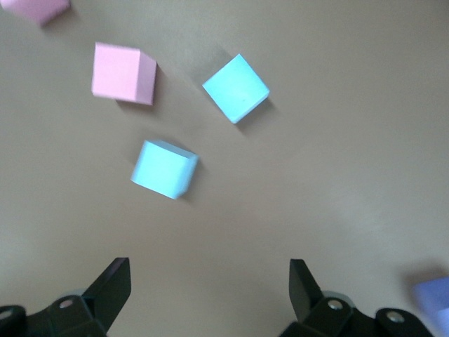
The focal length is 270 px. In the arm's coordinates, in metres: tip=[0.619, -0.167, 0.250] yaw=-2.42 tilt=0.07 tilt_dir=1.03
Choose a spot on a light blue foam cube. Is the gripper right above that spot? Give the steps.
Light blue foam cube: at (164, 168)
Where the gripper would land: (232, 193)
Gap right in the image ≈ -0.086 m
Gap up in the image ≈ 0.045 m
Image right, in the arm's axes = (cos(yaw), sin(yaw)) = (cos(-2.42), sin(-2.42)) = (-0.751, -0.661)
Image up, in the arm's axes = (-sin(yaw), cos(yaw)) = (0.661, -0.751)
Move = gap right × image right + gap up × image up = -0.086 × (-0.751, -0.661) + 0.045 × (0.661, -0.751) = (0.094, 0.023) m
Goal = tip + move = (0.619, -0.167) + (0.094, 0.023) = (0.713, -0.144) m
Distance to move = √(0.094² + 0.023²) = 0.097 m
Lined up (within 0.02 m)? 0.097 ≥ 0.02, so no
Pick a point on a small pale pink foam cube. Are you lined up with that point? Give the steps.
Small pale pink foam cube: at (123, 70)
Where the gripper would land: (232, 193)
Gap right in the image ≈ -0.132 m
Gap up in the image ≈ 0.172 m
Image right, in the arm's axes = (cos(yaw), sin(yaw)) = (cos(-2.42), sin(-2.42)) = (-0.751, -0.661)
Image up, in the arm's axes = (-sin(yaw), cos(yaw)) = (0.661, -0.751)
Move = gap right × image right + gap up × image up = -0.132 × (-0.751, -0.661) + 0.172 × (0.661, -0.751) = (0.213, -0.042) m
Goal = tip + move = (0.619, -0.167) + (0.213, -0.042) = (0.832, -0.209) m
Distance to move = √(0.213² + (-0.042)²) = 0.217 m
Lined up (within 0.02 m)? 0.217 ≥ 0.02, so no
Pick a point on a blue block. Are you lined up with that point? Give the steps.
Blue block: at (236, 88)
Where the gripper would land: (232, 193)
Gap right in the image ≈ 0.011 m
Gap up in the image ≈ 0.145 m
Image right, in the arm's axes = (cos(yaw), sin(yaw)) = (cos(-2.42), sin(-2.42)) = (-0.751, -0.661)
Image up, in the arm's axes = (-sin(yaw), cos(yaw)) = (0.661, -0.751)
Move = gap right × image right + gap up × image up = 0.011 × (-0.751, -0.661) + 0.145 × (0.661, -0.751) = (0.088, -0.116) m
Goal = tip + move = (0.619, -0.167) + (0.088, -0.116) = (0.707, -0.283) m
Distance to move = √(0.088² + (-0.116)²) = 0.146 m
Lined up (within 0.02 m)? 0.146 ≥ 0.02, so no
